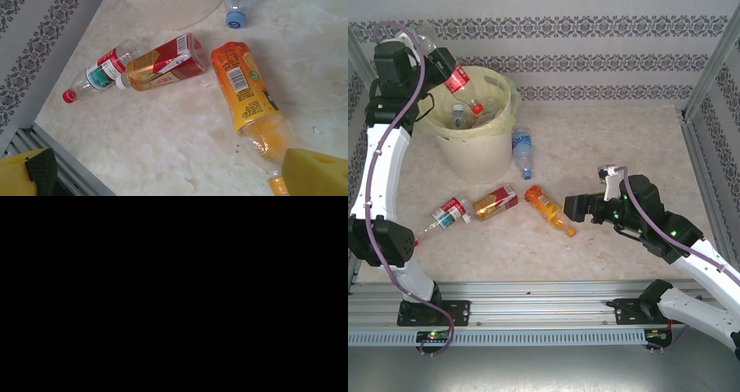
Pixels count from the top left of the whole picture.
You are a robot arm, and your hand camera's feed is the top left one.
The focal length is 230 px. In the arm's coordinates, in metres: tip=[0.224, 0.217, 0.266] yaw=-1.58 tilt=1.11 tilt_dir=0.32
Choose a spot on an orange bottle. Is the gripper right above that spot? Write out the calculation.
Orange bottle: pixel (244, 88)
Spot straight below the gripper: (278, 195)
Offset right in the picture: about -0.008 m
Offset up in the picture: about 0.122 m
Picture right, in the arm's axes = (cos(yaw), sin(yaw)) = (cos(-1.58), sin(-1.58)) = (-0.009, -1.000)
Picture up, in the arm's axes = (-sin(yaw), cos(yaw)) = (1.000, -0.009)
Move = offset right * picture right + offset up * picture up = -0.008 * (-0.009, -1.000) + 0.122 * (1.000, -0.009) = (0.122, 0.007) m
Goal = tip + move = (0.224, 0.217) + (0.122, 0.007) = (0.346, 0.224) m
Distance to move = sqrt(0.122^2 + 0.007^2) = 0.122 m
Lined up (within 0.02 m)? 0.122 >= 0.02, so no
